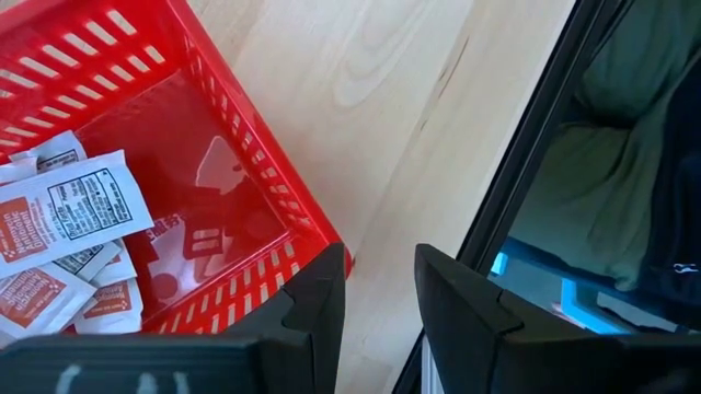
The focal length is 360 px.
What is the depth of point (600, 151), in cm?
46.9
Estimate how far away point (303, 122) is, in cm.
16.6
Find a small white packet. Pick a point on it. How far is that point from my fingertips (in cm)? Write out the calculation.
Where the fingertips would meet: at (386, 262), depth ≈ 11.0 cm
Small white packet: at (113, 317), depth ≈ 15.0 cm
Ahead = object depth - fingertip depth = 15.0 - 11.0 = 4.0 cm
Right of the fingertips ≈ -11.3 cm
Down from the fingertips ≈ 3.1 cm
Distance = sqrt(ahead^2 + right^2 + down^2) = sqrt(4.0^2 + (-11.3)^2 + 3.1^2) = 12.4 cm
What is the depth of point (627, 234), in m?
0.438
